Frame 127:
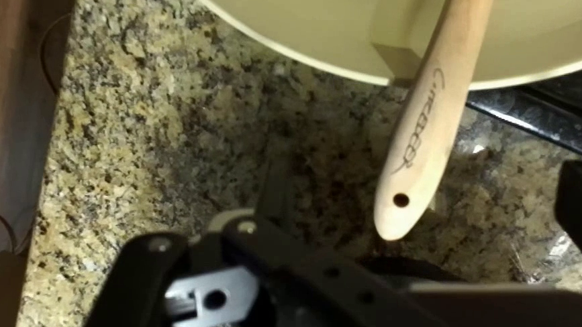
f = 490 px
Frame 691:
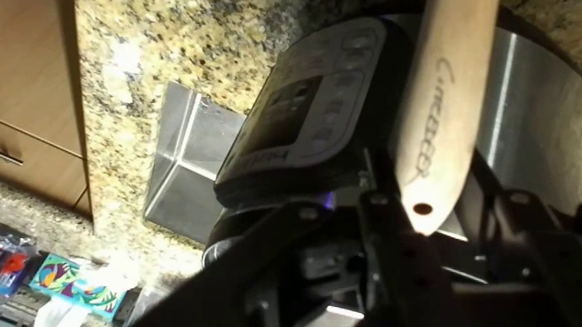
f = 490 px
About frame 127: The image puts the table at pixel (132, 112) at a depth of 36.3cm.
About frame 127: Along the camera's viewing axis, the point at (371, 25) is 21.7cm out.
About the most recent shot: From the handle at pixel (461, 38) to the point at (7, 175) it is 120.4cm.
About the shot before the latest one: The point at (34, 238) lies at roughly 43.7cm from the camera.
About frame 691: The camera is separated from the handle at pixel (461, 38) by 13.9cm.
